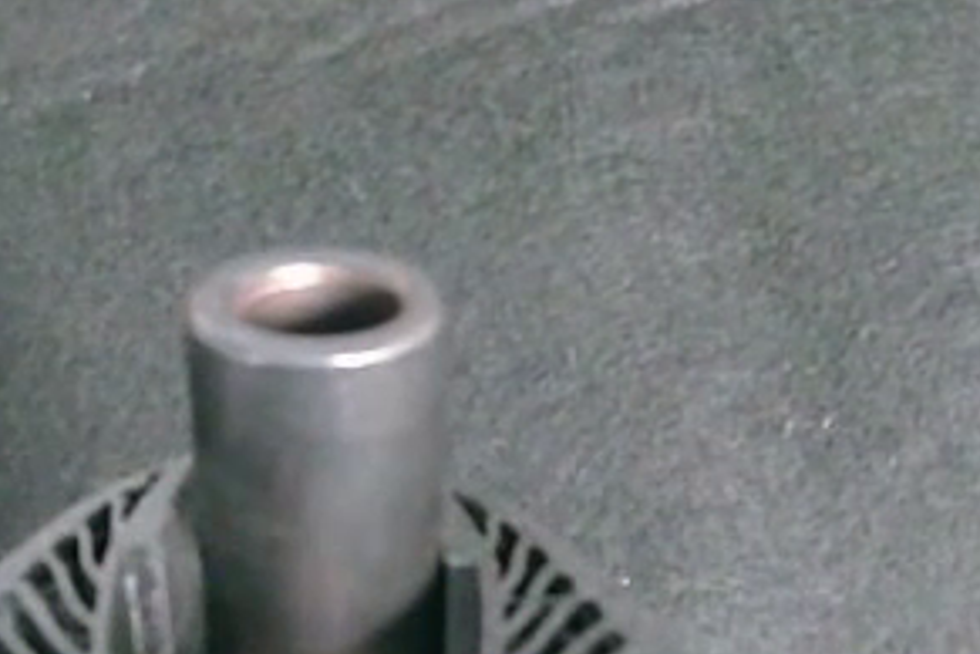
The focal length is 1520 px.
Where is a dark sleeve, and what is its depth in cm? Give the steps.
Pixel: (318, 446)
Endpoints: (186, 506), (442, 510)
Size in the image = sqrt((442 - 186)^2 + (510 - 506)^2) = 256 px
Physical size: about 2.0 cm
Distance = focal length * physical size / size in the image = 1520 * 2.0 / 256 = 11.9 cm
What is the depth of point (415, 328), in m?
0.115
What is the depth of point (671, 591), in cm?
23.6
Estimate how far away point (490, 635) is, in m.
0.111
